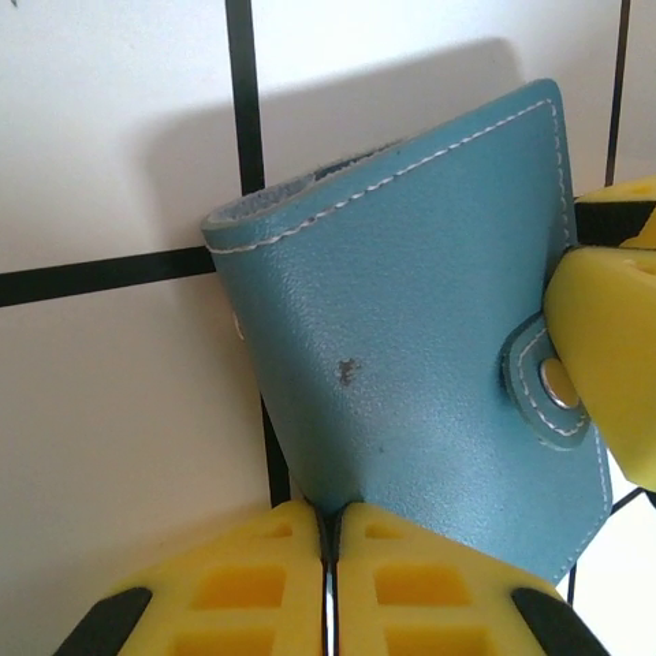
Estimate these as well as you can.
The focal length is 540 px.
### how much up/down does the arm need to go, in the end effector's frame, to face the card holder at (407, 342) straight on
3.4 cm up in the tool frame.

### how much further forward from the jaw tips to the card holder at (407, 342)
0.5 cm along the approach axis.

### How far must the arm move sideways so the gripper is aligned with the card holder at (407, 342)?
Estimate: 1.2 cm to the right.

